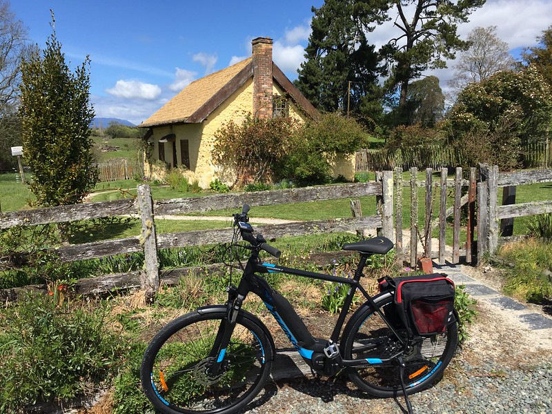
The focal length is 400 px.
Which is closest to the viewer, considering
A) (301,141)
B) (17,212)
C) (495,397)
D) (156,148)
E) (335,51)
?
(495,397)

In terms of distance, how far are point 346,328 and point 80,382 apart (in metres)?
1.98

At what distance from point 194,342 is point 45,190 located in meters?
7.15

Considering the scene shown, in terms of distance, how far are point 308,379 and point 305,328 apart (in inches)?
23.5

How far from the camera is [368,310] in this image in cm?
299

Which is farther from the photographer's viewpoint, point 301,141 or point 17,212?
point 301,141

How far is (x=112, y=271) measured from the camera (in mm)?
4785

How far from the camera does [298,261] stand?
16.3 feet

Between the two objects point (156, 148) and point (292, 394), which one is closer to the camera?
point (292, 394)

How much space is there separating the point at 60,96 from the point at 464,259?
27.4 ft

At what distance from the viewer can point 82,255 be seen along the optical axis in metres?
4.38

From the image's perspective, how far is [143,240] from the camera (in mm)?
4414

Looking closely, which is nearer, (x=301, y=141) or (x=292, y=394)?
(x=292, y=394)

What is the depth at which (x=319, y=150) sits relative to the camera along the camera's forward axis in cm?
1745

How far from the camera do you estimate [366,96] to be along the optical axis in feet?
123

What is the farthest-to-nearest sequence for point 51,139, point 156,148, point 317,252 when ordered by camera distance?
point 156,148, point 51,139, point 317,252

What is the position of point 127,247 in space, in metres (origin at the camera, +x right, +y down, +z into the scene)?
(-1.63, 0.45, 4.45)

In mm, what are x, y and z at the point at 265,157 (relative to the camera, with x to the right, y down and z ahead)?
(-435, -2147, 17531)

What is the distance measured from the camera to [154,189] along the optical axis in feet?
60.6

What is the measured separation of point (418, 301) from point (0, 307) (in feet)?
12.8

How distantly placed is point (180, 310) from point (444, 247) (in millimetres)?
3842

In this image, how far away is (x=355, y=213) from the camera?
18.2 feet

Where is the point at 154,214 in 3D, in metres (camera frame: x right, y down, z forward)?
(-1.35, 0.09, 4.49)
